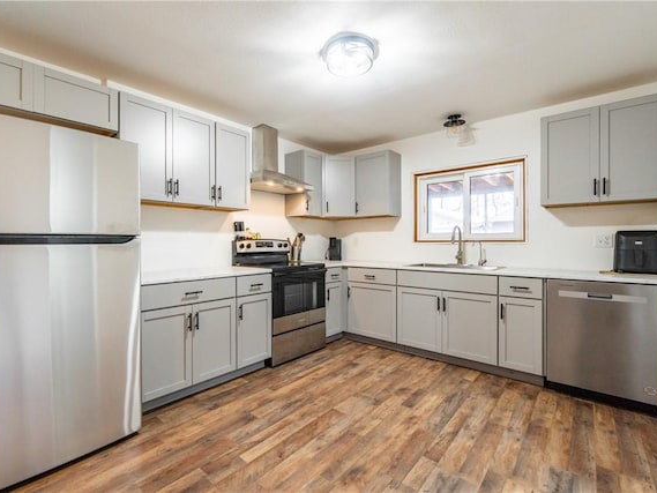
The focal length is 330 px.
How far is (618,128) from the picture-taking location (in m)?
2.56

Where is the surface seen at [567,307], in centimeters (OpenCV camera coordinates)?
(176, 45, 249)

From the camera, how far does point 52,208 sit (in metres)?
1.57

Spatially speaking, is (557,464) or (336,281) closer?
(557,464)

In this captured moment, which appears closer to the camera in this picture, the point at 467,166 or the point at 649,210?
the point at 649,210

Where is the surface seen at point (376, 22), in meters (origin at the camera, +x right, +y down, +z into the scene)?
(0.27, -1.26, 1.88)

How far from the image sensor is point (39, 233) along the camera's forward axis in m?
1.53

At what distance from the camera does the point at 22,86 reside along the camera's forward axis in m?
1.81

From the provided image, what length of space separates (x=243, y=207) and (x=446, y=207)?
2271mm

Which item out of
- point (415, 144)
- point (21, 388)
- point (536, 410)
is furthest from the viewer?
point (415, 144)

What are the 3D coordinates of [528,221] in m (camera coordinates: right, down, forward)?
(1.91, -0.24, 3.23)

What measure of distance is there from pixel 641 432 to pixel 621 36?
236 cm

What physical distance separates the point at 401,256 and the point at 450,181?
1038 millimetres

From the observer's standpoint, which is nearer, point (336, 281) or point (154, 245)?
point (154, 245)

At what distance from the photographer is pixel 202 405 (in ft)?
7.52

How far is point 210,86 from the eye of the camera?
2.63 meters

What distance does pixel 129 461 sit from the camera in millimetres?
1697

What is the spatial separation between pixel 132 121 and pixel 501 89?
9.43ft

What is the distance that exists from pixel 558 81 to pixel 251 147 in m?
2.74

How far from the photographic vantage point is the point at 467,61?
7.57 feet

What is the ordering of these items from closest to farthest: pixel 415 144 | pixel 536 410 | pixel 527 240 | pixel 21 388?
pixel 21 388
pixel 536 410
pixel 527 240
pixel 415 144

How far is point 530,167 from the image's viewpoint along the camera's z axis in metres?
3.22

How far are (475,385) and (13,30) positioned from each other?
3.90 m
